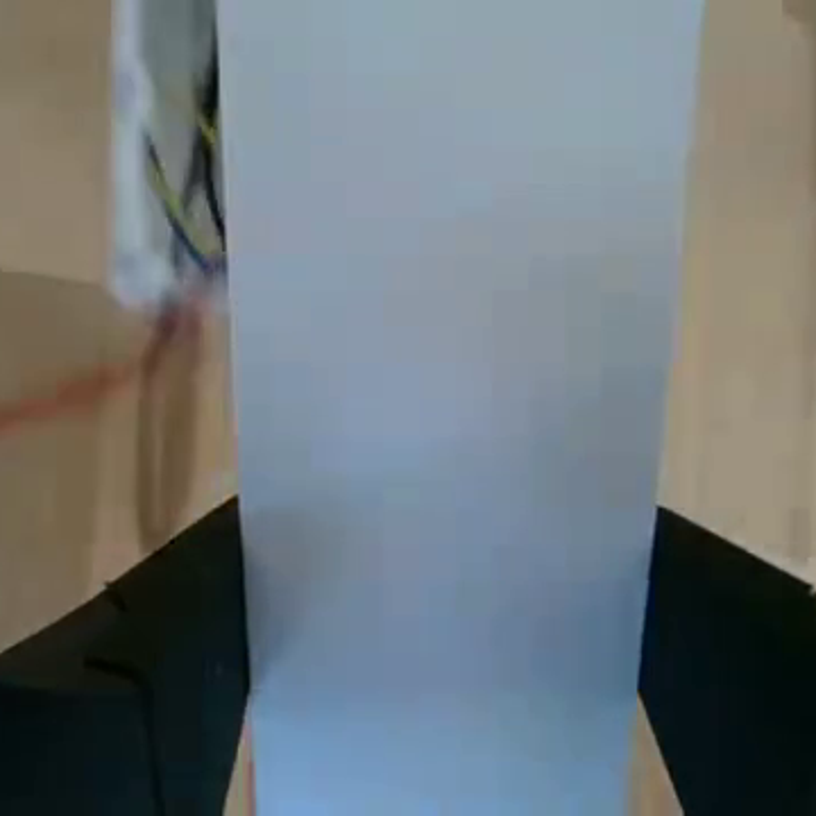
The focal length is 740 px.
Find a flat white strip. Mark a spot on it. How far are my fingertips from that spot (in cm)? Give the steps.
Where the fingertips would meet: pixel (451, 535), depth: about 10.9 cm
Flat white strip: pixel (452, 388), depth: about 8.6 cm
Ahead = object depth - fingertip depth = 8.6 - 10.9 = -2.3 cm
Right of the fingertips: about -0.2 cm
Down from the fingertips: about -2.1 cm
Distance = sqrt(ahead^2 + right^2 + down^2) = sqrt((-2.3)^2 + (-0.2)^2 + (-2.1)^2) = 3.1 cm
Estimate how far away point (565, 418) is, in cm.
8.7
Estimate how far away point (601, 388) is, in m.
0.086
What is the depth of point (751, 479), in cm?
31.2
